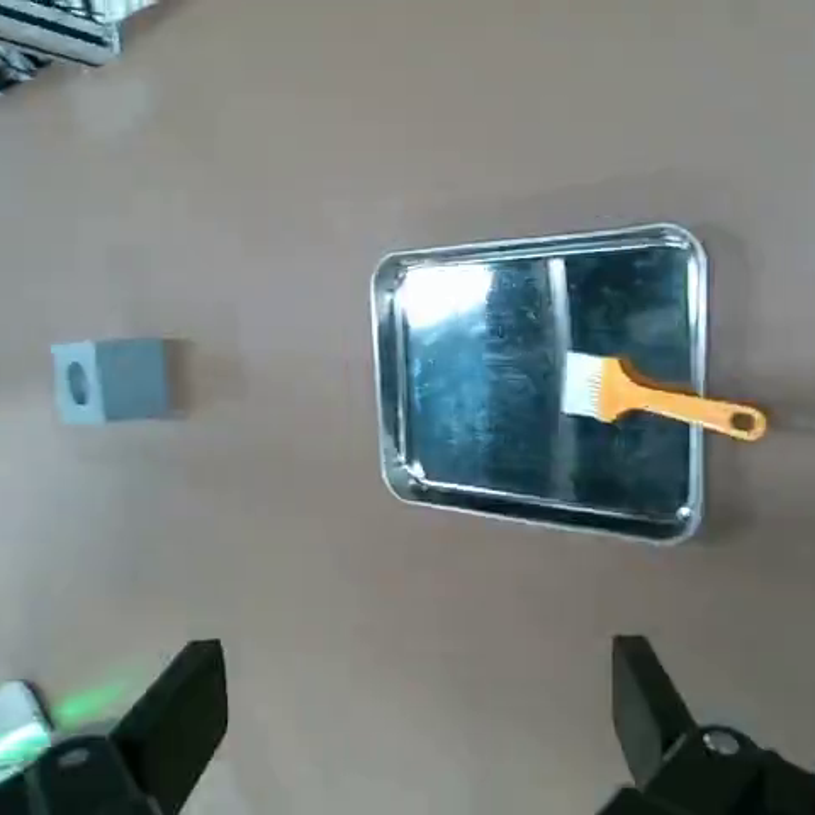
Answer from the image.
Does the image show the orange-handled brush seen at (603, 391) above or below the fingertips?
Above
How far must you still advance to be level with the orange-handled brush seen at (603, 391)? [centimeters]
~29.9 centimeters
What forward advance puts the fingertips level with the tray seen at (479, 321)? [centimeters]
~36.2 centimeters
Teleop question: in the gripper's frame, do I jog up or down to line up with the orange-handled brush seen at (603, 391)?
Up
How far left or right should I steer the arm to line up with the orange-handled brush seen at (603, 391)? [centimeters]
10.5 centimeters right
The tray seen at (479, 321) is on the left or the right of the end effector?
Right
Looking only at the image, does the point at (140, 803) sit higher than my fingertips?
No
